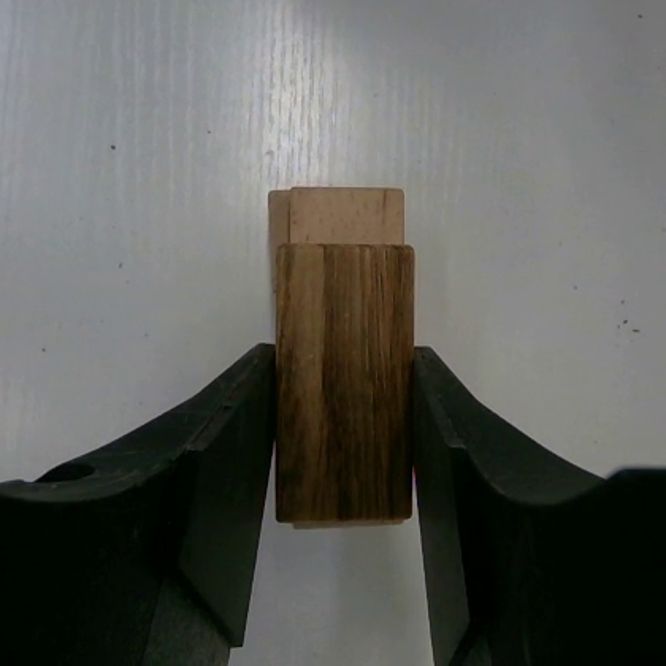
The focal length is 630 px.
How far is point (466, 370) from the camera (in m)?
0.21
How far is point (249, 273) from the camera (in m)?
0.20
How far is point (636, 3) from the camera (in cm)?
22.0
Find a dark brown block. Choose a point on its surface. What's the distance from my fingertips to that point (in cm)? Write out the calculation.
Where the fingertips would meet: pixel (343, 361), depth: about 14.9 cm
Dark brown block: pixel (344, 297), depth: about 13.2 cm
Forward = object depth - fingertip depth = 13.2 - 14.9 = -1.7 cm
Right of the fingertips: about 0.1 cm
Down from the fingertips: about -1.6 cm
Total distance = sqrt(forward^2 + right^2 + down^2) = sqrt((-1.7)^2 + 0.1^2 + (-1.6)^2) = 2.3 cm
